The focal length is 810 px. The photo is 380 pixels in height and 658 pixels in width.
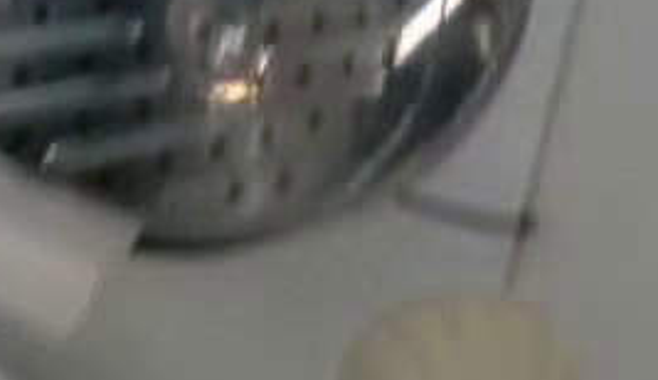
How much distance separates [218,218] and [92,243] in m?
0.070

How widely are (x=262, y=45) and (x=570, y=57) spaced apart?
353 millimetres

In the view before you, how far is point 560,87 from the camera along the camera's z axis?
2.108 feet

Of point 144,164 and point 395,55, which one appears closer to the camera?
point 144,164

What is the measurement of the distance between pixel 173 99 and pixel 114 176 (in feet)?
0.139

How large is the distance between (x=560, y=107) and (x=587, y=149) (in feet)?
0.165

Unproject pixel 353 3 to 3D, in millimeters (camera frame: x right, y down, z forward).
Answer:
(13, -88, 396)

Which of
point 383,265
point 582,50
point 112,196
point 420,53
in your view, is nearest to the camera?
point 112,196

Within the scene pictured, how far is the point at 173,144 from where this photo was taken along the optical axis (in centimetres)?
35.9

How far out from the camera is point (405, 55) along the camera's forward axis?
1.280 ft

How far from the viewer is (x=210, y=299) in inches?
19.83

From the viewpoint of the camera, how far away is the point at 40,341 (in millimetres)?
462

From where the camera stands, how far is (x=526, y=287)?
1.937 ft

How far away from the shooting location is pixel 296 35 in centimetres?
38.8

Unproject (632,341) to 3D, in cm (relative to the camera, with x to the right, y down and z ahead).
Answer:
(18.8, 9.4, 48.1)

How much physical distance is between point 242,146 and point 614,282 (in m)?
0.282

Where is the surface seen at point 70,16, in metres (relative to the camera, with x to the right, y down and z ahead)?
(-0.103, -0.069, 0.349)

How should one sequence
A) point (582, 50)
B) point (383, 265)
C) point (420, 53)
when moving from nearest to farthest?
point (420, 53)
point (383, 265)
point (582, 50)

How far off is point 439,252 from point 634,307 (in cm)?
14.3

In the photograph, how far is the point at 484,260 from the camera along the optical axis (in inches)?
23.04

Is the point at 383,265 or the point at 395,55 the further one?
the point at 383,265

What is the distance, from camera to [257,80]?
0.378 metres

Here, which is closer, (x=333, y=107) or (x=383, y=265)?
(x=333, y=107)
